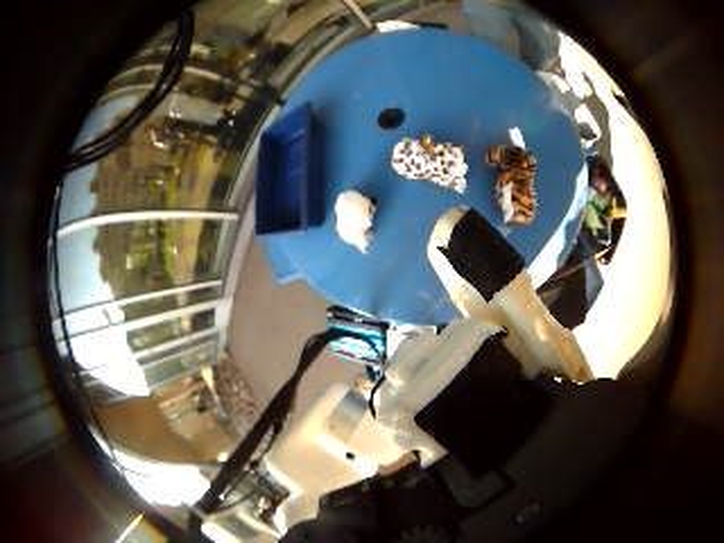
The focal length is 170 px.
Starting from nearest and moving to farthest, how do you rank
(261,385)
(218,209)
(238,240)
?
(218,209)
(238,240)
(261,385)

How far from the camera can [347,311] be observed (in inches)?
22.39

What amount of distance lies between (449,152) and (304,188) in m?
0.331

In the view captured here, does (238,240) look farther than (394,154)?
Yes

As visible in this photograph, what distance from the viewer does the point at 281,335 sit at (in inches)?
75.25

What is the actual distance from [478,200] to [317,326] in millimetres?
1632

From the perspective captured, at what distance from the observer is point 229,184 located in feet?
4.911

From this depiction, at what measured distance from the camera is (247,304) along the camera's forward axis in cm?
222.6

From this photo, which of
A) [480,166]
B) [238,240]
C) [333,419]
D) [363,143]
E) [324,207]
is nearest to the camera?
[333,419]

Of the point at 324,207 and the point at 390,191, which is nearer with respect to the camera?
the point at 390,191

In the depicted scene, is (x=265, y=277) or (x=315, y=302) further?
(x=265, y=277)

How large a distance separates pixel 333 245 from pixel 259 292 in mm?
2024

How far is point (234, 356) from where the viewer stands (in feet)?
9.645

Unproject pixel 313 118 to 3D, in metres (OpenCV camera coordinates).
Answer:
(-0.138, -0.432, 0.392)

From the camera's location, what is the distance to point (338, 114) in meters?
0.425

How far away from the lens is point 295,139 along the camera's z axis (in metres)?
0.502

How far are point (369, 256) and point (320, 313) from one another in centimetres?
128.1

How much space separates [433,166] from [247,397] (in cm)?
497.6

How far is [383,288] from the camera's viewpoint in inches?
17.26

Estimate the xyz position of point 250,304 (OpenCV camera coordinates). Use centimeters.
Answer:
(-160.1, 54.6, 219.4)

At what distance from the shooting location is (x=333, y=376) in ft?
5.282

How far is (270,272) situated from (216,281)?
3.363 feet

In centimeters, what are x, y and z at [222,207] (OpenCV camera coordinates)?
(-153.9, -66.6, 153.0)
